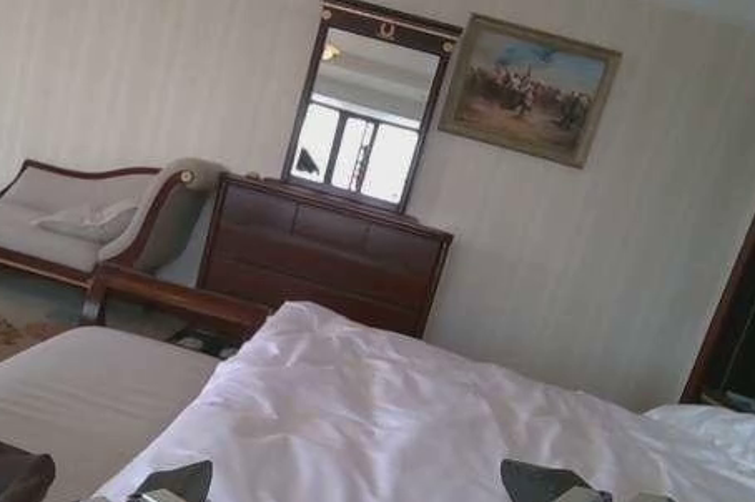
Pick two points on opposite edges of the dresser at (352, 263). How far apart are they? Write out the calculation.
Actual span ≈ 110.2 cm
Edge pixels: (210, 226), (437, 285)
Span in pixels = √((437 - 210)² + (285 - 226)²) = 235 px
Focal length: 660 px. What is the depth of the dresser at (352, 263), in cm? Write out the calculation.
Distance from the camera = focal length × actual span / span in pixels = 660 × 110.2 / 235 = 309.5 cm
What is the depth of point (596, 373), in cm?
354.8
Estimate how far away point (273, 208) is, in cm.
306.5
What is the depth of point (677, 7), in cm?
319.0
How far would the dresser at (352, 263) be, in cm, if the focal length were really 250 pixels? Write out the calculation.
Distance from the camera = focal length × actual span / span in pixels = 250 × 110.2 / 235 = 117.2 cm
